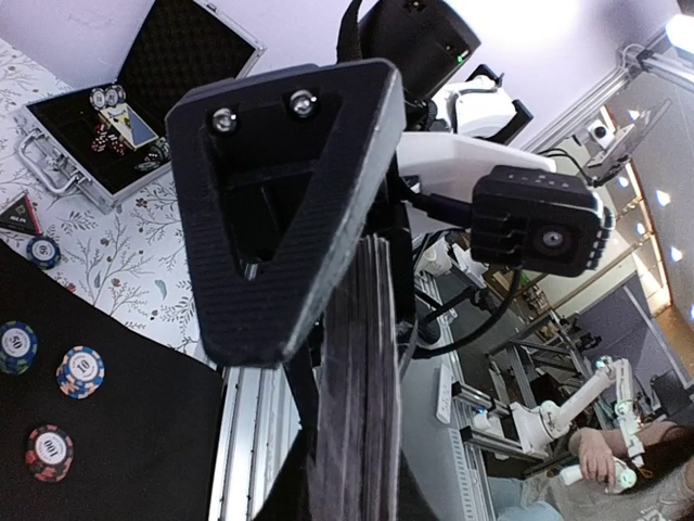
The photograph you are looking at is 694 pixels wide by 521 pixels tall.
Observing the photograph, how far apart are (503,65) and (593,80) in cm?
20.4

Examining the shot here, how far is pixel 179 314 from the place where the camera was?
403 mm

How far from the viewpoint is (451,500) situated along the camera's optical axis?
20.18 inches

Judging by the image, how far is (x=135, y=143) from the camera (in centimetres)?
47.6

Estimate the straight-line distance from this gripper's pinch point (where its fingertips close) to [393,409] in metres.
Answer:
0.04

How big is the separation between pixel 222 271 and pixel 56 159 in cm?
45.6

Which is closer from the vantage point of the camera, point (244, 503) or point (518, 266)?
point (518, 266)

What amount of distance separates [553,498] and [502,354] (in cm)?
292.9

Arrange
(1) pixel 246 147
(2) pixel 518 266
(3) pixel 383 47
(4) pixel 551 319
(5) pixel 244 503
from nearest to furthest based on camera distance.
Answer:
1. (1) pixel 246 147
2. (2) pixel 518 266
3. (3) pixel 383 47
4. (5) pixel 244 503
5. (4) pixel 551 319

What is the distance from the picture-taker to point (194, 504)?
0.891 ft

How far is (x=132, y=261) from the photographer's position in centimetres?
39.4

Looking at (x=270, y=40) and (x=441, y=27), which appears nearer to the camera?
(x=441, y=27)

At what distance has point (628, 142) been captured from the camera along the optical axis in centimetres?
48.2

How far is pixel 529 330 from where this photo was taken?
11.138 feet

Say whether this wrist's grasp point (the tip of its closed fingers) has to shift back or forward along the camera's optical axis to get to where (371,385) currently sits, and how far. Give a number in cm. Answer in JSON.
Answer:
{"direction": "back", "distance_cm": 2.4}

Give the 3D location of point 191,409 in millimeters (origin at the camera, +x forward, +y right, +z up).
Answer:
(335, -156, -158)

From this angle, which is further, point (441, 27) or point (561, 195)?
point (441, 27)

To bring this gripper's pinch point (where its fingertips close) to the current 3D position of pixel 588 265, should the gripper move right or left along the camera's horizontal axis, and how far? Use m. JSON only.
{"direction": "right", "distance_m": 0.094}

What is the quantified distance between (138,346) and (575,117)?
0.78 meters

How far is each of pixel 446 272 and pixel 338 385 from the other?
3.892 ft

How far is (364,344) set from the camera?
76 millimetres

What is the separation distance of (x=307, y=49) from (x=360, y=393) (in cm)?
57.8

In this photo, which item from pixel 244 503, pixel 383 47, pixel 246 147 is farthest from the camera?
pixel 244 503

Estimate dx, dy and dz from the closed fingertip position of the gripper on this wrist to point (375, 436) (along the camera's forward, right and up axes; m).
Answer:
(-0.030, 0.006, 0.018)

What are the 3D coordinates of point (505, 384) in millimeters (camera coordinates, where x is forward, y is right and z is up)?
(3167, 1553, -1233)

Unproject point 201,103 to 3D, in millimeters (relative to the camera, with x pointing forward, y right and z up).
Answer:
(93, -40, 43)

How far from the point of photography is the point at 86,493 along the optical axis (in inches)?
8.20
